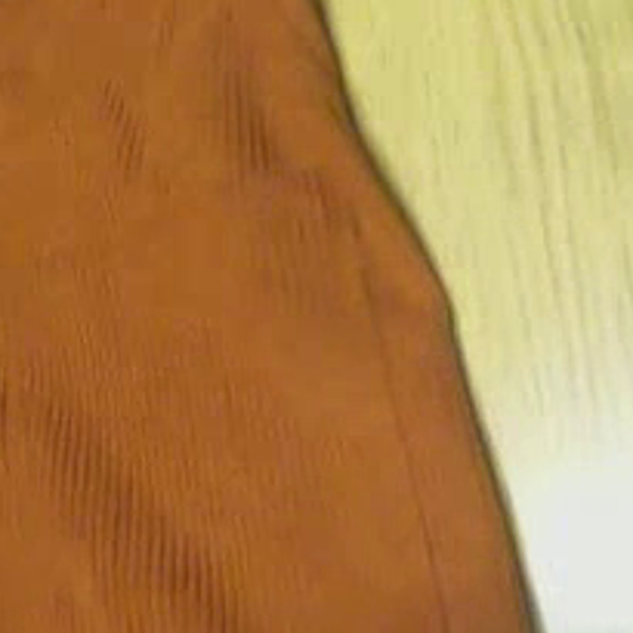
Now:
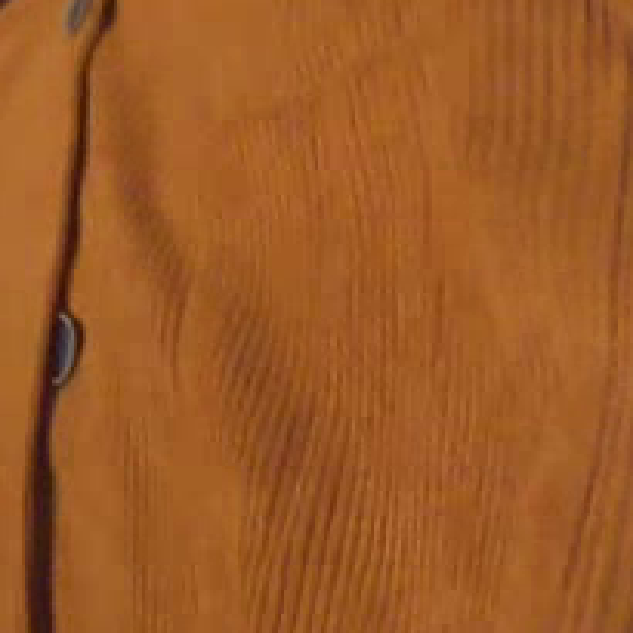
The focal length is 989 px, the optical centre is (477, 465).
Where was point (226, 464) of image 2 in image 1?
[68, 533]
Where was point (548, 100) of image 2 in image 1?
[297, 255]
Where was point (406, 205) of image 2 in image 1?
[192, 331]
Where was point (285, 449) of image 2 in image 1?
[117, 516]
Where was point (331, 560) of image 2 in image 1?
[169, 591]
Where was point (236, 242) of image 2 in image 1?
[46, 362]
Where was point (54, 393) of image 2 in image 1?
out of view
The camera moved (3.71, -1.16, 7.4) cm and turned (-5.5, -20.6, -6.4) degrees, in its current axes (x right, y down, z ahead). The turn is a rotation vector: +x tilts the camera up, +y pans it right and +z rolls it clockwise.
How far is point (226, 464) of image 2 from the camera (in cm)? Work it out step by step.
Same point in image 1: (68, 533)
Lens distortion: too large to triangulate
Depth by eye ≈ 20.3 cm
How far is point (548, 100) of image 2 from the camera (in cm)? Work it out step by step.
Same point in image 1: (297, 255)
Lens distortion: too large to triangulate
Depth by eye ≈ 15.9 cm
